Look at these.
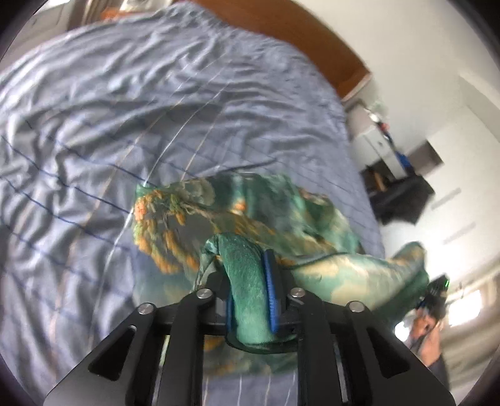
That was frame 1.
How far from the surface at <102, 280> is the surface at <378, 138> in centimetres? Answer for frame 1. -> 201.0
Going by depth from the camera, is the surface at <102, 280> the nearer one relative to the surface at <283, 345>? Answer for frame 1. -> no
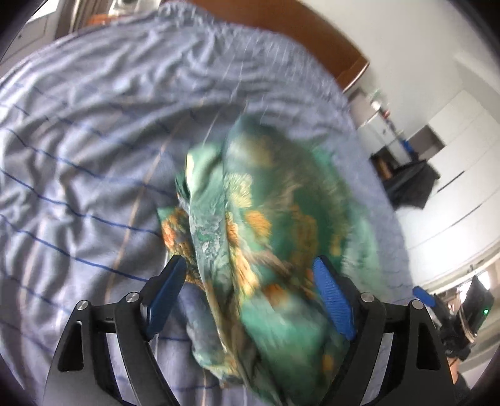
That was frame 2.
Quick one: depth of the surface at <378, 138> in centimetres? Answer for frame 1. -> 142.3
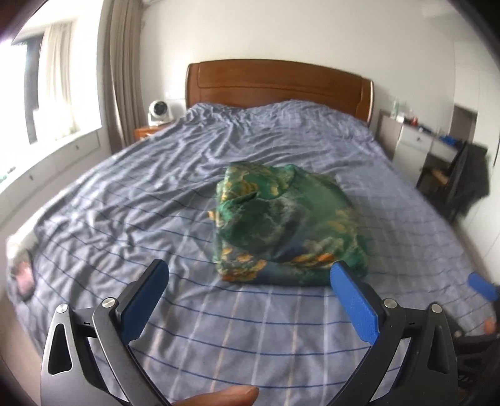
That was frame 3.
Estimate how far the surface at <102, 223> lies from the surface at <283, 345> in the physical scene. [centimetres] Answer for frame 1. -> 22.5
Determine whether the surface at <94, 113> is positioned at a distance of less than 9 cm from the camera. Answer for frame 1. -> no
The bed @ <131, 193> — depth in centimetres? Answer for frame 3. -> 51.9
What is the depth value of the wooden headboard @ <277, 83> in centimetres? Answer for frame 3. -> 149.4
